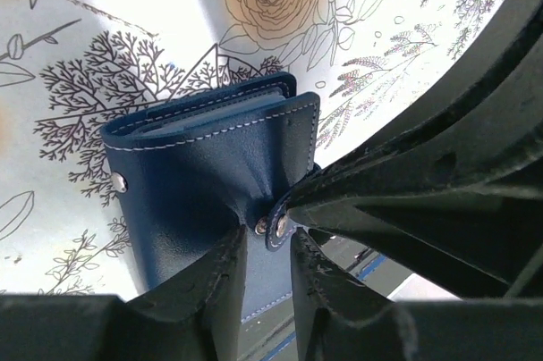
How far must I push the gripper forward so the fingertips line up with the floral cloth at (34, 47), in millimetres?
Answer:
6mm or so.
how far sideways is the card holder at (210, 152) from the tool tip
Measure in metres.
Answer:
About 0.017m to the left, I think.
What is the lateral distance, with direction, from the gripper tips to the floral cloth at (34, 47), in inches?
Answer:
From here, 2.3in to the left.
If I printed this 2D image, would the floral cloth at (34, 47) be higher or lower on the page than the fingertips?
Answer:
In the 2D image, the floral cloth at (34, 47) appears higher than the fingertips.
